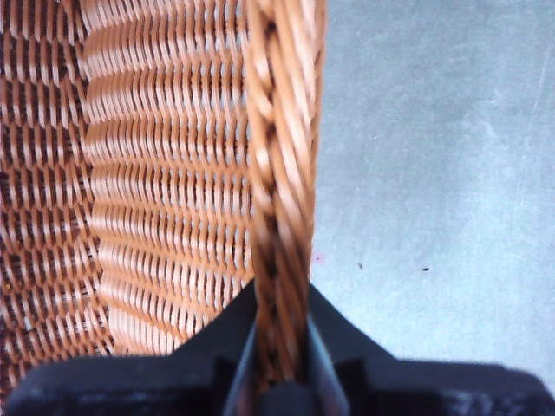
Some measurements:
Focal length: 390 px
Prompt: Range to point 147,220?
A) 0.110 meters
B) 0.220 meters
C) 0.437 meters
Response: B

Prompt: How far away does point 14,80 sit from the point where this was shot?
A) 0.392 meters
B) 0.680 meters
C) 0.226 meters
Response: C

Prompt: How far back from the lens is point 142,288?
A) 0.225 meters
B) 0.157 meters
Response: A

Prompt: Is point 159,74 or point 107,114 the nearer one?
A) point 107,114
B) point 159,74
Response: B

